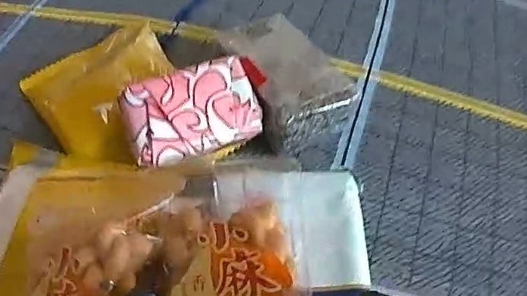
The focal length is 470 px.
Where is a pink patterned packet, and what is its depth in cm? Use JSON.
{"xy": [194, 112], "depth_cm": 16.0}
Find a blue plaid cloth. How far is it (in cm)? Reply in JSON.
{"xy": [488, 78], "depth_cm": 21.7}
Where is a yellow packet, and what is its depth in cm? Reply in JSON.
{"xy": [103, 93], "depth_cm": 18.5}
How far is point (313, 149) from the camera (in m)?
0.192
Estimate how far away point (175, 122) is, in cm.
15.8
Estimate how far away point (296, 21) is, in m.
0.238
